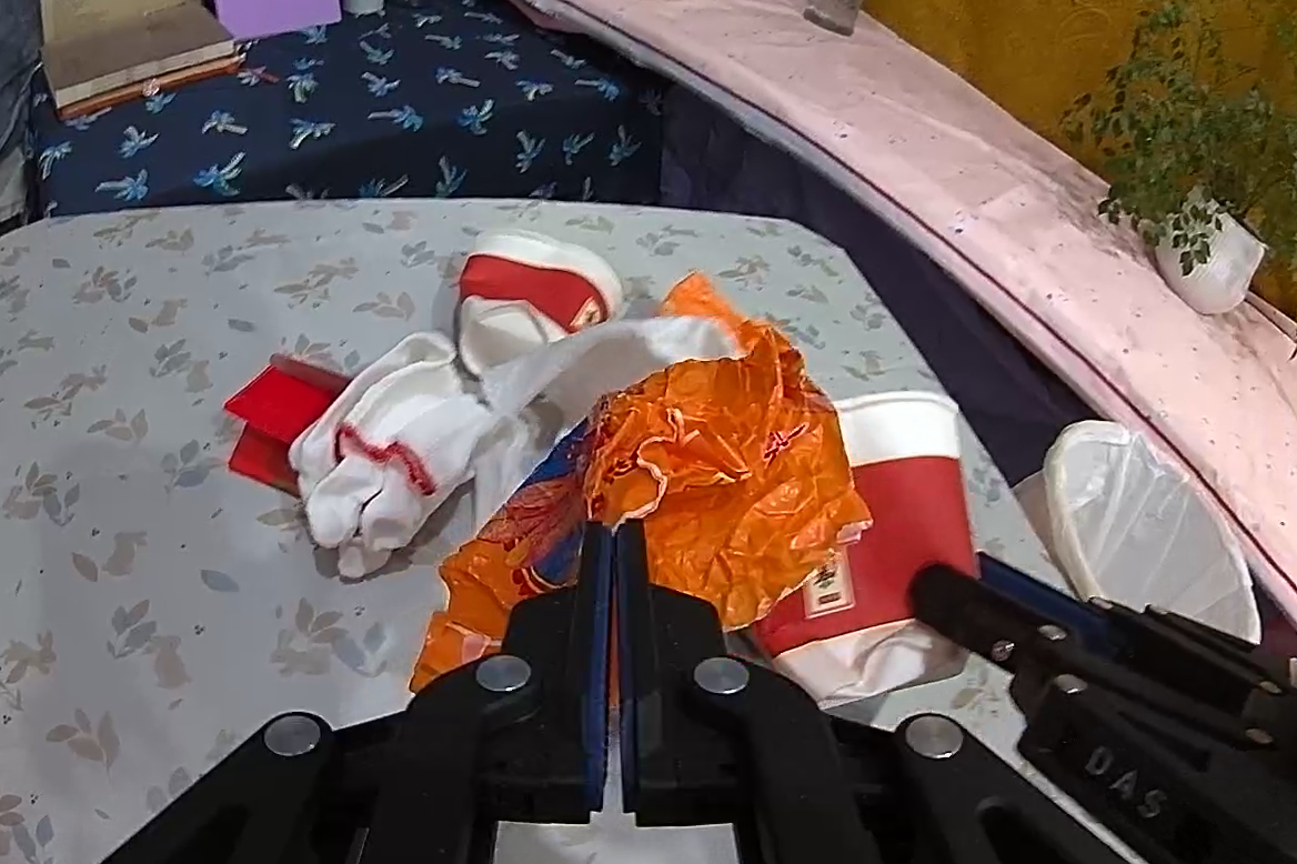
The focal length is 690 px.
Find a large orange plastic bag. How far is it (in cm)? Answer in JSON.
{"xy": [725, 454], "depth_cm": 14.4}
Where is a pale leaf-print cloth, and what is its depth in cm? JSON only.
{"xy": [66, 610], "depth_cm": 19.9}
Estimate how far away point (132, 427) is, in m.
0.271
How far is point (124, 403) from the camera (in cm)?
27.9
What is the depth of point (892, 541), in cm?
18.1
